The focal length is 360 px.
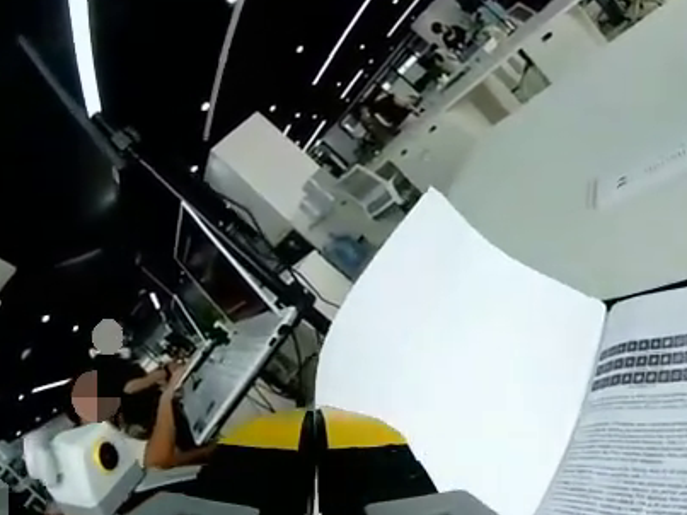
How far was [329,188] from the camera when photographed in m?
3.81

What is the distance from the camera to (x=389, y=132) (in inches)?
192.47

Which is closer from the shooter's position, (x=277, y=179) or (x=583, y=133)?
(x=583, y=133)

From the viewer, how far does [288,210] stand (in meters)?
4.41

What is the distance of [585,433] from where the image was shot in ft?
0.55

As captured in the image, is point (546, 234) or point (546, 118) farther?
point (546, 118)

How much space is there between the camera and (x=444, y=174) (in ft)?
8.87

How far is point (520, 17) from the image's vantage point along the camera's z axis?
300.8 centimetres

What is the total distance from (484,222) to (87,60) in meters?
2.19

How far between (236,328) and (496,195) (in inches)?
25.26

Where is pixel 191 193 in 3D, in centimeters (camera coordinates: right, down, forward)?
(-24.6, -10.5, 54.6)

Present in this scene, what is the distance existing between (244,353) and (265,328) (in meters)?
0.06

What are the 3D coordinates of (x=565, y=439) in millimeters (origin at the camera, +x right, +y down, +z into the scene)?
(146, 115, 179)

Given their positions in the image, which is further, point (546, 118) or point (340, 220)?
point (340, 220)

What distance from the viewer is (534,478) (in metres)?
0.17

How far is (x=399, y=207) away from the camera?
3.35 meters

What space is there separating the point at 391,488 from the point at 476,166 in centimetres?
87.0

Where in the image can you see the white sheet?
[462, 335]
